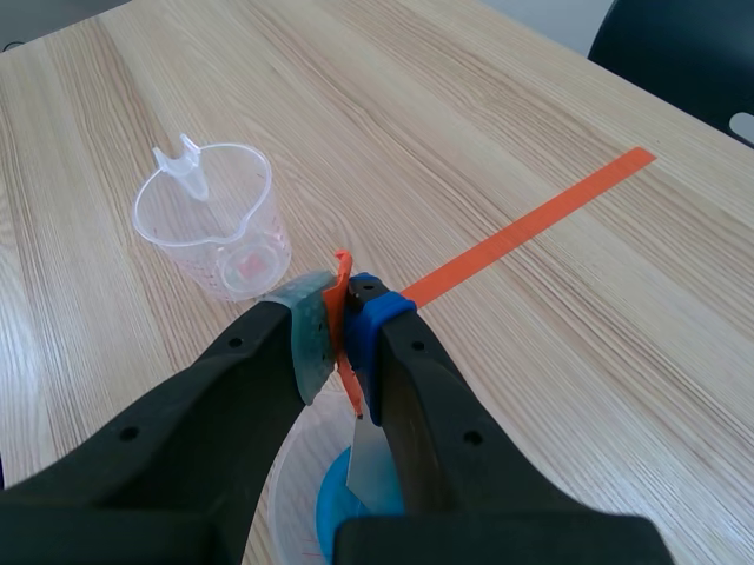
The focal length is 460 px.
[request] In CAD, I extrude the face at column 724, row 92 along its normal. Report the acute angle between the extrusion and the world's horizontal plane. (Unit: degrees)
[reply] 17°
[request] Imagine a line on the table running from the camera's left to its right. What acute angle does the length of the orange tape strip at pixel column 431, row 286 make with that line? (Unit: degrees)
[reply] 32°
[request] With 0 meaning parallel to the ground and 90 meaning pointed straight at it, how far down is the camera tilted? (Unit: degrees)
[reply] 57°
